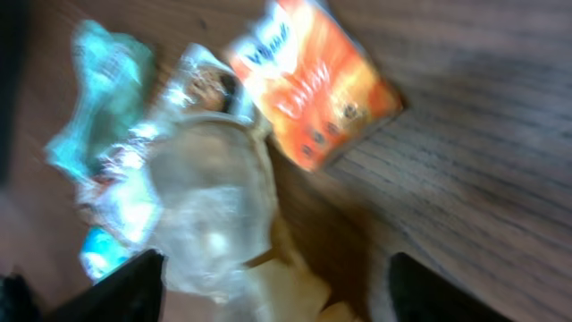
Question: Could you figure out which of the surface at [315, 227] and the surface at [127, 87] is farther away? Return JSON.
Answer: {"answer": "surface at [127, 87]"}

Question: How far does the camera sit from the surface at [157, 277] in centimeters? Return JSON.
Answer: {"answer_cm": 9.1}

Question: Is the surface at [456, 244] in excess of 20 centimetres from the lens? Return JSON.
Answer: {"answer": false}

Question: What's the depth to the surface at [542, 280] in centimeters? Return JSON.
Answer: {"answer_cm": 11.2}

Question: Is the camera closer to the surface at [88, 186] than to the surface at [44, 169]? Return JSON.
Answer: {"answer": true}

